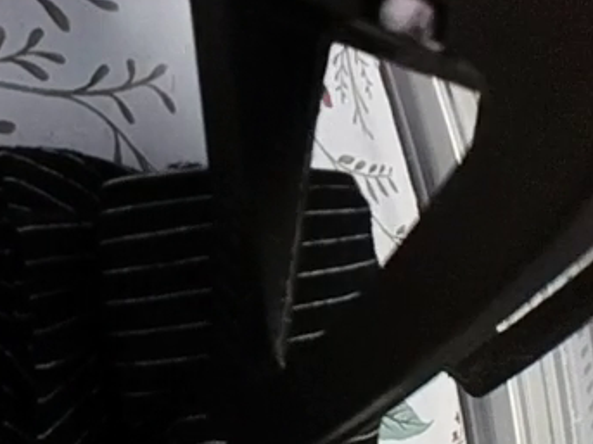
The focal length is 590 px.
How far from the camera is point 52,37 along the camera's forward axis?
0.380 ft

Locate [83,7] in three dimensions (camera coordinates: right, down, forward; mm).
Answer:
(-49, -50, 124)

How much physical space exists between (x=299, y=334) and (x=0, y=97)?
73 millimetres

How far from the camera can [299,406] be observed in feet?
0.23

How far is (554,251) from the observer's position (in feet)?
0.15

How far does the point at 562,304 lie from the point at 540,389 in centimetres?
16.8

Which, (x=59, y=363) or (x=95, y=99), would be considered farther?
(x=95, y=99)

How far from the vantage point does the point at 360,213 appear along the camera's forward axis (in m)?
0.10

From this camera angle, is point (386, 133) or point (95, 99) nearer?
point (95, 99)

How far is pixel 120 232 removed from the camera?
9.7 centimetres

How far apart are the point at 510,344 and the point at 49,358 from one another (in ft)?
0.31

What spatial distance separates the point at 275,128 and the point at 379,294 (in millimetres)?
27

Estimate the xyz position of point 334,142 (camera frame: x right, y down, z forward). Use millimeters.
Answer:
(12, -24, 181)

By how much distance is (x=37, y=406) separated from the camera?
0.264ft

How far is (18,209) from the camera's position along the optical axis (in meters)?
0.09

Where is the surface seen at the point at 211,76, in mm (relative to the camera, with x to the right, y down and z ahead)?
(-10, -18, 69)

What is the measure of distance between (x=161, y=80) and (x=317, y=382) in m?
0.09

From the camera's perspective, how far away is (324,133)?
17.8cm

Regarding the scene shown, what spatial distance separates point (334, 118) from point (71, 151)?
0.10 metres

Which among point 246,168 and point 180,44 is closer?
point 246,168

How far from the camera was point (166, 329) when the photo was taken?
0.09m

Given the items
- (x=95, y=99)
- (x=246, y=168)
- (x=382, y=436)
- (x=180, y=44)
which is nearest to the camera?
(x=246, y=168)

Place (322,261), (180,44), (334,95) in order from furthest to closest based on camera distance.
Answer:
(334,95)
(180,44)
(322,261)
